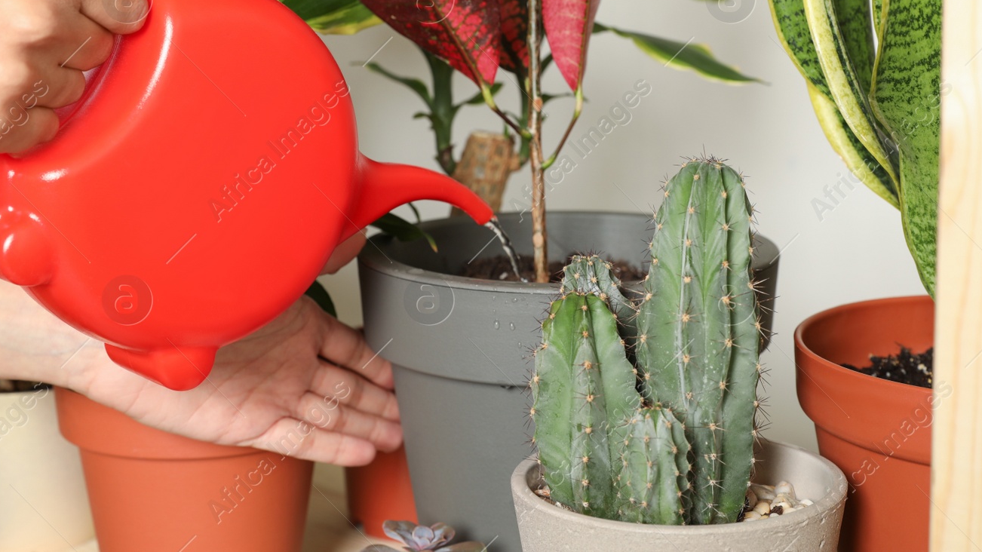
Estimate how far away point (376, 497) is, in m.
0.751
